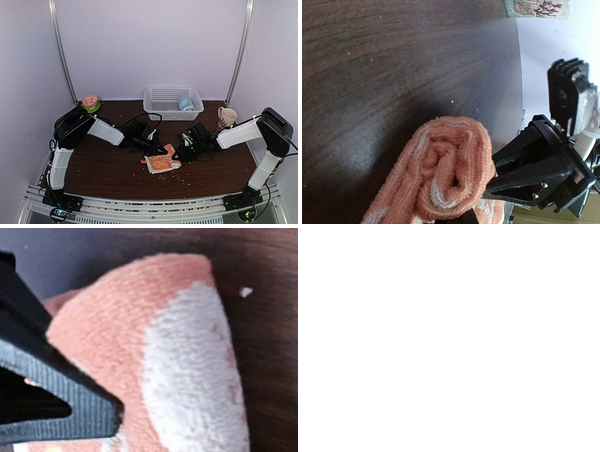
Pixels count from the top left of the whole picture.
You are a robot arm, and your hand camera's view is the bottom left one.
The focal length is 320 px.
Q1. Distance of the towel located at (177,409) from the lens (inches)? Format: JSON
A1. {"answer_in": 2.9}

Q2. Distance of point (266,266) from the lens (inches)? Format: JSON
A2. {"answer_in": 3.1}

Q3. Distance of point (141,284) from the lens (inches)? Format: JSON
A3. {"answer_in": 2.9}

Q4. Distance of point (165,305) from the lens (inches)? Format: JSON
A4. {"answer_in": 2.9}

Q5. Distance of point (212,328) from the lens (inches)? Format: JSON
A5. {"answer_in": 2.9}

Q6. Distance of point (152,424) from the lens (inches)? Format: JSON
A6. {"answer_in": 3.0}

